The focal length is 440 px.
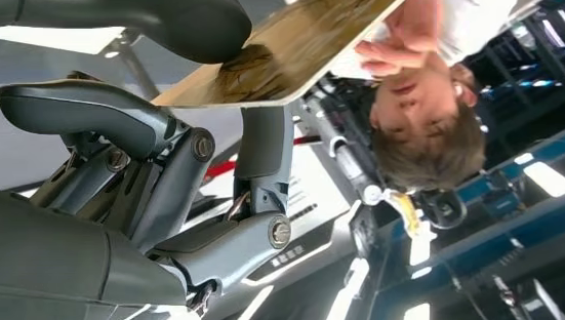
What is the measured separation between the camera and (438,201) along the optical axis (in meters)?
2.112

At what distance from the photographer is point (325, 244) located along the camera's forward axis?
465.2 cm

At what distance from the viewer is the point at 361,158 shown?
2.060 m

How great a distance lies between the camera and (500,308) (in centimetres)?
206.8

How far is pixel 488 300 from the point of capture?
2140 millimetres

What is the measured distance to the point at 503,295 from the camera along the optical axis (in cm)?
202.8
